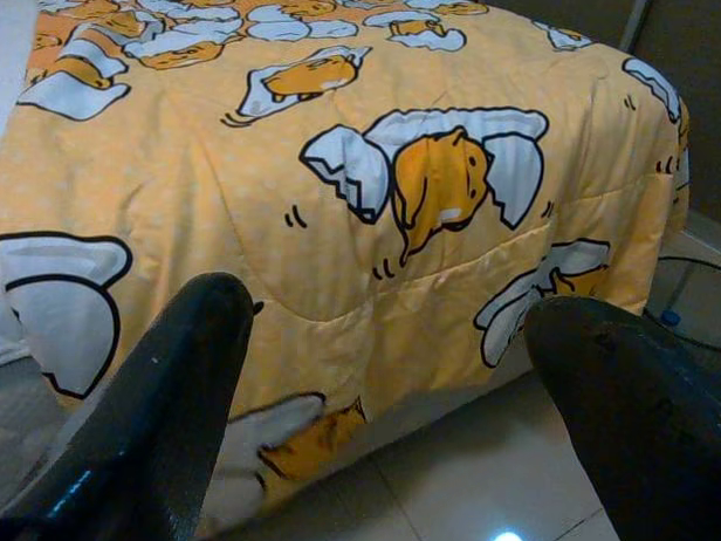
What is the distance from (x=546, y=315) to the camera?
93 millimetres

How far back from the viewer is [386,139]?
538 millimetres

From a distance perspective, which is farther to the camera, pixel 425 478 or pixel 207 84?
pixel 425 478

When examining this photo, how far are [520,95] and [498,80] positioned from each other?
45 mm

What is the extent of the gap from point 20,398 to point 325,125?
0.40 meters

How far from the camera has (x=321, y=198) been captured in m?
0.49

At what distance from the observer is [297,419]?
56.6 cm

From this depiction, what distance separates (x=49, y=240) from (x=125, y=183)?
8.3 cm

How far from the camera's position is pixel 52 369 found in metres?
0.42

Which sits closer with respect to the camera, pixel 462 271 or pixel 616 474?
pixel 616 474

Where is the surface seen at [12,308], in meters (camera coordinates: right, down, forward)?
(-0.296, 0.032, 0.400)

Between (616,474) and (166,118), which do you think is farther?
(166,118)

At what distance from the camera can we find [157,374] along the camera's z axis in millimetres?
62

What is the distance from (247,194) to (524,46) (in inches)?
21.30

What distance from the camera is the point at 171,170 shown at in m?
0.46

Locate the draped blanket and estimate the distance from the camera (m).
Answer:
[368,228], 0.509 m

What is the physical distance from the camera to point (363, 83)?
2.038ft

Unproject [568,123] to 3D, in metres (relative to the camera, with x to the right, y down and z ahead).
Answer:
(0.269, -0.190, 0.615)
